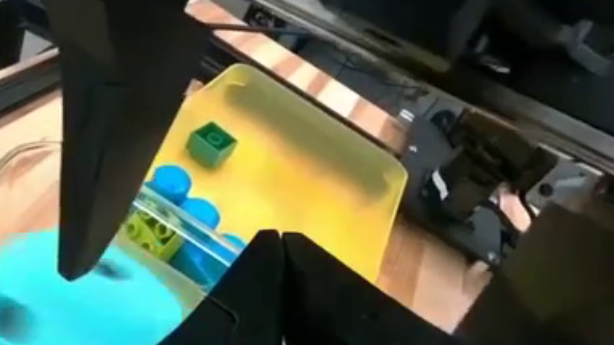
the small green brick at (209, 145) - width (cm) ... 3.9
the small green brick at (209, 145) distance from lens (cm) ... 45.4
